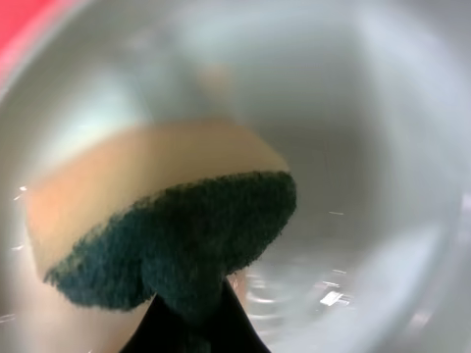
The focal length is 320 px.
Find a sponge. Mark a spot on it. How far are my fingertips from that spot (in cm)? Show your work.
Where the fingertips would meet: at (194, 290), depth ≈ 9.5 cm
Sponge: at (159, 176), depth ≈ 8.2 cm
Forward = object depth - fingertip depth = 8.2 - 9.5 = -1.3 cm
Right of the fingertips ≈ -0.9 cm
Down from the fingertips ≈ -3.4 cm
Straight-line distance = sqrt(forward^2 + right^2 + down^2) = sqrt((-1.3)^2 + (-0.9)^2 + (-3.4)^2) = 3.7 cm
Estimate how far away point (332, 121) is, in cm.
9.4
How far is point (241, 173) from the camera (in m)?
0.09
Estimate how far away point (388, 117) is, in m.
0.10
